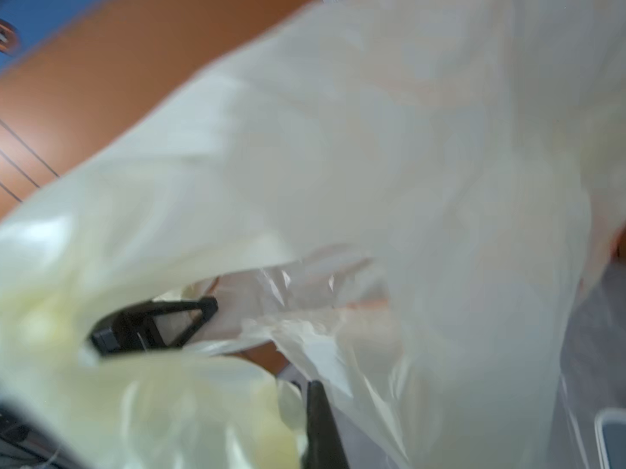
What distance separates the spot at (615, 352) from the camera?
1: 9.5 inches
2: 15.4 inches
2: 15.4 inches
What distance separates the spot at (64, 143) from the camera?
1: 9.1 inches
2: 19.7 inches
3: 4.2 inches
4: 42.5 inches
2: 19.7 inches
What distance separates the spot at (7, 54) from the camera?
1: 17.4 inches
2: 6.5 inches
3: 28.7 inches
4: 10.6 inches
1: 17.4 inches
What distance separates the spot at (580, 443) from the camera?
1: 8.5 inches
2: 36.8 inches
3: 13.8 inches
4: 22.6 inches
3: 13.8 inches
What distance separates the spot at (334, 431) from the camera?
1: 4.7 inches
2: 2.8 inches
2: 2.8 inches
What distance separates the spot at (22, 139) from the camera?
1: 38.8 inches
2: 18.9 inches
2: 18.9 inches
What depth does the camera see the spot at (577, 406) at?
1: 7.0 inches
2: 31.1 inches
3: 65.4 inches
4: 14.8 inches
4: 14.8 inches
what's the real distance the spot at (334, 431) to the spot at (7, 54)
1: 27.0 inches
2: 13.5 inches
1: 27.0 inches
